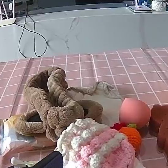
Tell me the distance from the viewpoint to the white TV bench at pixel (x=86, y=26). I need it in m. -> 1.566 m
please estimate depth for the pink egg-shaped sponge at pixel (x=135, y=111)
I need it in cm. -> 36.9 cm
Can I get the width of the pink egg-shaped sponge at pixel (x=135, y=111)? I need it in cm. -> 5.1 cm
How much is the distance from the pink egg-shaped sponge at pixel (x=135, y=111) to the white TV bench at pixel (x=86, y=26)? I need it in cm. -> 133.7 cm
